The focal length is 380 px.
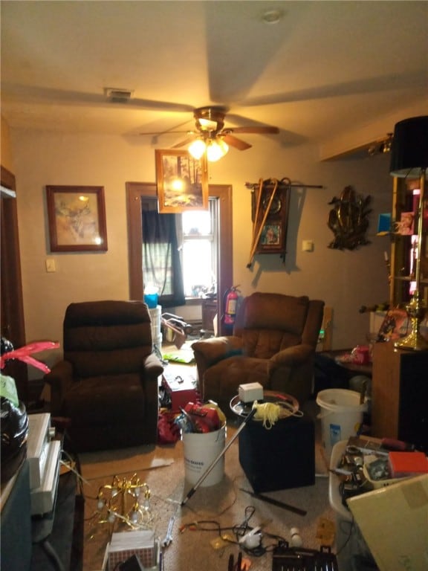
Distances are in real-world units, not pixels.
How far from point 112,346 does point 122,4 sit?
243cm

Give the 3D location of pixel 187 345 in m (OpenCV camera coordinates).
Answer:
(-0.40, 0.91, 5.78)

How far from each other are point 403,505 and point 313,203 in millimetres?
3481

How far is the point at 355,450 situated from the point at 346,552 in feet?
1.30

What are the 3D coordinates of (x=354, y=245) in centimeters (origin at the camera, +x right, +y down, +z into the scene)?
(162, -46, 438)

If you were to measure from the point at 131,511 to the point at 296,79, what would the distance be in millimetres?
2763

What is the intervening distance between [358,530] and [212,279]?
547 cm

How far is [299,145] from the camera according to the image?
4.14 meters

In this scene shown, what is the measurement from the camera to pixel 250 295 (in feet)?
12.9

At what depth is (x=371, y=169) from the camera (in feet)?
14.4

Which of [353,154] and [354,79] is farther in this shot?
[353,154]

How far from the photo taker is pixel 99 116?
307 cm

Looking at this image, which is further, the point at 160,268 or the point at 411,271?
the point at 160,268

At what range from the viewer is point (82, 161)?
362 cm

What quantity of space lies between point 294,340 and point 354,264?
1.54 metres

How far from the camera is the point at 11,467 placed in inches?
43.9

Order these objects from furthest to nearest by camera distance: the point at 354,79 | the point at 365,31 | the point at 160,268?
the point at 160,268 > the point at 354,79 > the point at 365,31

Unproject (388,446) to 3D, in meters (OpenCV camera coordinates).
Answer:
(0.81, 0.75, 1.75)

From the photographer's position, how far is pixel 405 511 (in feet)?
4.18

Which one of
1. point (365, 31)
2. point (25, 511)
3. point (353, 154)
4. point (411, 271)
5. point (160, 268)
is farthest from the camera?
point (160, 268)

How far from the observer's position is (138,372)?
3.21 meters

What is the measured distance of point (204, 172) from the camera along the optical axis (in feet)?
12.3

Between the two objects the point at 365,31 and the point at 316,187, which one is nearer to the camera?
the point at 365,31
